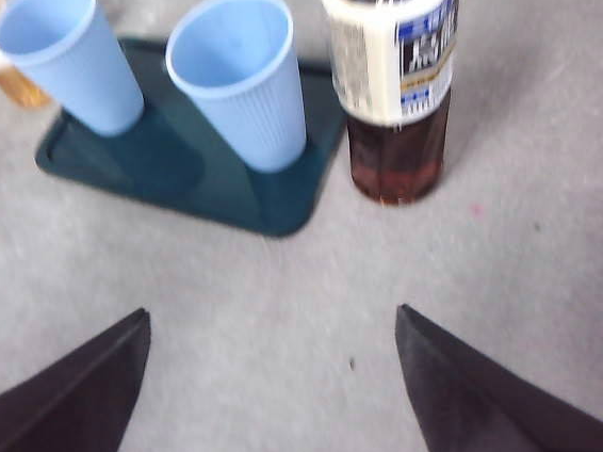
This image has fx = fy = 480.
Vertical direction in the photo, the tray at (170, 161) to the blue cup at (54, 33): up.
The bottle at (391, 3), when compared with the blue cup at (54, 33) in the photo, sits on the right.
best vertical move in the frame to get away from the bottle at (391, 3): down
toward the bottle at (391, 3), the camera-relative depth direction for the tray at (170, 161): closer
